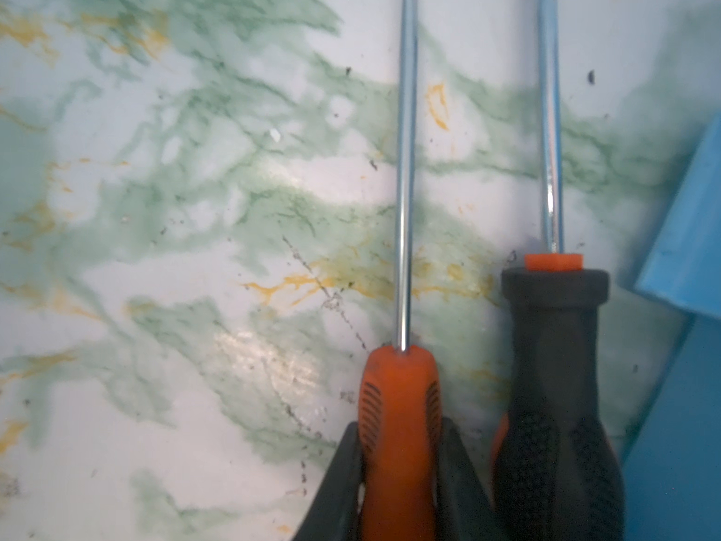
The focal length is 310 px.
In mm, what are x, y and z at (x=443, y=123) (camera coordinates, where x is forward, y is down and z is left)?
(86, -39, -24)

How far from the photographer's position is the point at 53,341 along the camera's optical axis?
0.363ft

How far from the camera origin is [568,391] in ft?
0.226

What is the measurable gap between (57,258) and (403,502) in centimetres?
12.0

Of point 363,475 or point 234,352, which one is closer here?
point 363,475

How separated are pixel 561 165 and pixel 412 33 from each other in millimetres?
53

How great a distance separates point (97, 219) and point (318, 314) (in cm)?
7.3

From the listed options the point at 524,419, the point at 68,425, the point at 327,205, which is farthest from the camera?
the point at 68,425

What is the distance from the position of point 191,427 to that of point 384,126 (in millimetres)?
108

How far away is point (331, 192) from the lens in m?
0.093

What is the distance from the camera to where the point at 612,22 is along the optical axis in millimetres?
77

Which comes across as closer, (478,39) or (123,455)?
(478,39)

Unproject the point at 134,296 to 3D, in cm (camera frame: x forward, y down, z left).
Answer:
(10.5, 0.7, 6.9)

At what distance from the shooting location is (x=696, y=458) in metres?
0.068

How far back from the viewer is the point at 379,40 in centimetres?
8.6

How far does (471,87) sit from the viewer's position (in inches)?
3.30

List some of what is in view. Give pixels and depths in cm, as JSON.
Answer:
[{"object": "orange-handled screwdriver", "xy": [397, 385], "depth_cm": 7.9}]

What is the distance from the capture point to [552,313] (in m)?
0.069
